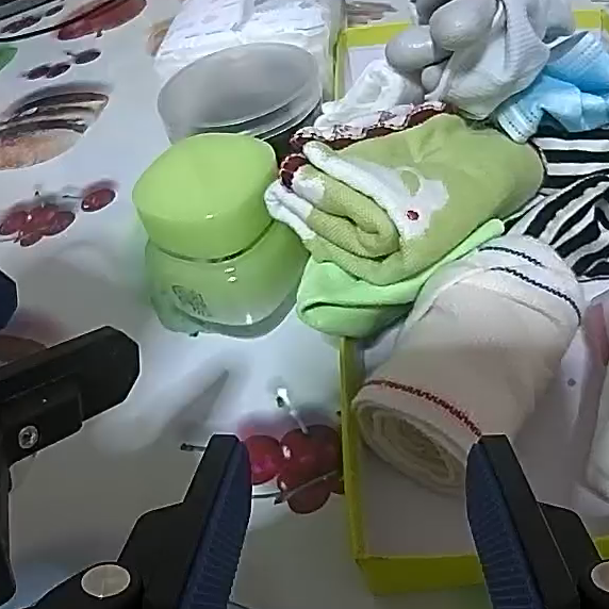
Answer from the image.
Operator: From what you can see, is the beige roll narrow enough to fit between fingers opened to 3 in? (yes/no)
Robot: yes
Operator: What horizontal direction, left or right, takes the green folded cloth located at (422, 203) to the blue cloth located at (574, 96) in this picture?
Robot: right
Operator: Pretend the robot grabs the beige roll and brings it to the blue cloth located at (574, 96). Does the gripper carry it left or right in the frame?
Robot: right
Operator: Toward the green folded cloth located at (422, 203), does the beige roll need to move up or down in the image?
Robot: up
